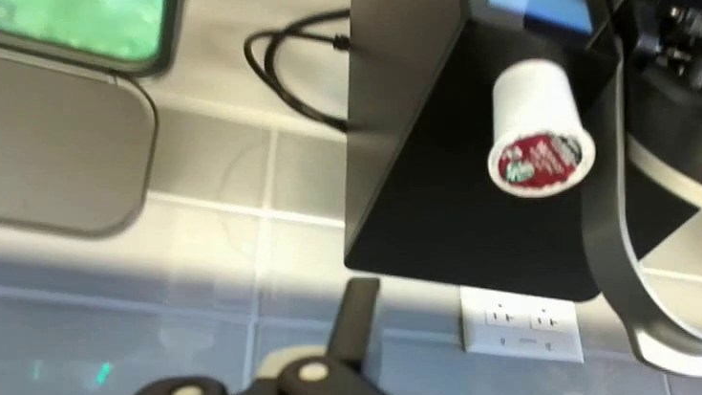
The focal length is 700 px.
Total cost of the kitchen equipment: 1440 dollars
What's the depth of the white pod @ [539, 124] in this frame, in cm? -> 28.6
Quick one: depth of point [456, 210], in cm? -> 41.4
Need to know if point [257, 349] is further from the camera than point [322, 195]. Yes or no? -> no
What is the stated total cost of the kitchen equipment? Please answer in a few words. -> 1440 dollars
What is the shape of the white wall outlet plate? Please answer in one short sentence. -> The outlet plate is rectangular.
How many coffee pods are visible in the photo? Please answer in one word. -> One
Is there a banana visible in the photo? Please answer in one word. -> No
